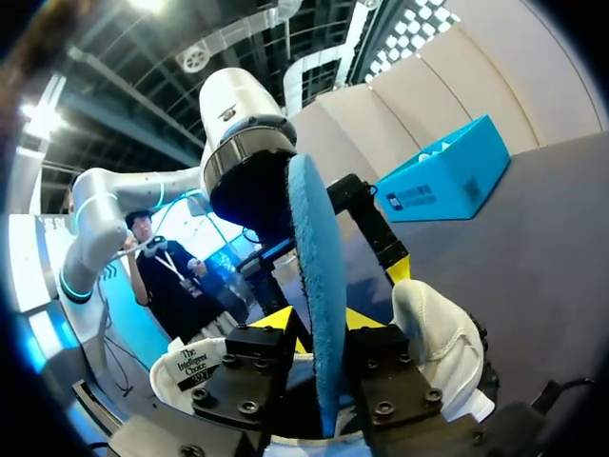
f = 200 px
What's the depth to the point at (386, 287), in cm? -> 33.4
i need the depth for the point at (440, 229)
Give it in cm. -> 36.8
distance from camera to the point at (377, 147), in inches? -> 69.5
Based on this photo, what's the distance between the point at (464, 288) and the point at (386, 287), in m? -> 0.155
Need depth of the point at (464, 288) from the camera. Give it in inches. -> 7.6
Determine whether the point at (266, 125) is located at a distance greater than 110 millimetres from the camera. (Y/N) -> Y.
